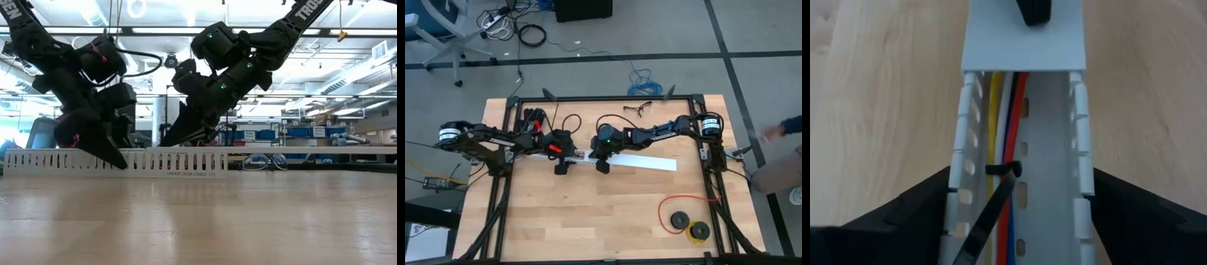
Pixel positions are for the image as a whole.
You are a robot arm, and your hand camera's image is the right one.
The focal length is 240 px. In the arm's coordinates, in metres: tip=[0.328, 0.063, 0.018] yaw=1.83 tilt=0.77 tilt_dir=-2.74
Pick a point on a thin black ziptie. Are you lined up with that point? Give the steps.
Thin black ziptie: at (1004, 170)
Where the gripper would land if lowered straight down: (1025, 182)
Error right in the image ≈ -0.009 m
Error up in the image ≈ 0.004 m
Image right, in the arm's axes = (cos(yaw), sin(yaw)) = (cos(1.83), sin(1.83)) = (-0.256, 0.967)
Image up, in the arm's axes = (-sin(yaw), cos(yaw)) = (-0.967, -0.256)
Move = error right × image right + error up × image up = -0.009 × (-0.256, 0.967) + 0.004 × (-0.967, -0.256) = (-0.002, -0.010) m
New position = tip + move = (0.328, 0.063) + (-0.002, -0.010) = (0.326, 0.053) m
Distance to move = √((-0.002)² + (-0.010)²) = 0.010 m
Lined up (within 0.02 m)? 0.010 < 0.02, so yes
